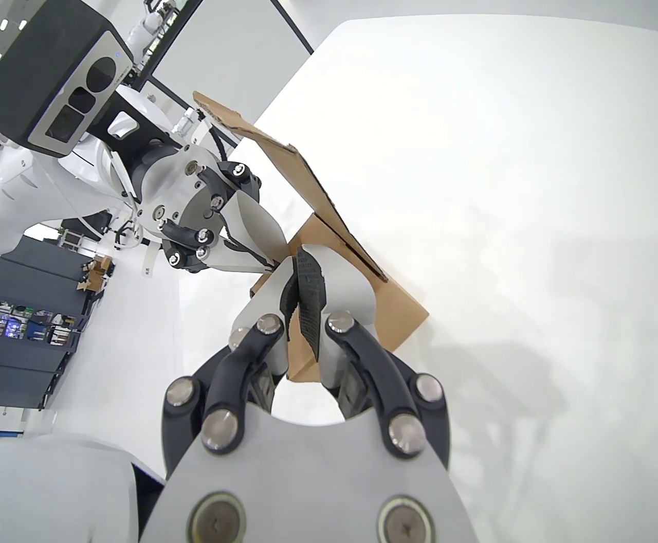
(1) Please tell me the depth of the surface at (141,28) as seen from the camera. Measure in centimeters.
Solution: It's 119.2 cm away.
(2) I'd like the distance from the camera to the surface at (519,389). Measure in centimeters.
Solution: Roughly 13.3 cm from the viewpoint.
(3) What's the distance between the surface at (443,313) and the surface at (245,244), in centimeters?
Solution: Close to 14.5 cm.
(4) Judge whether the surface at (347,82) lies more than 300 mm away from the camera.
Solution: Yes.
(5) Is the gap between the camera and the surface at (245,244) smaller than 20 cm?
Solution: Yes.
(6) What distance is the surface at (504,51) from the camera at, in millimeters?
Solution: It's about 223 mm away.
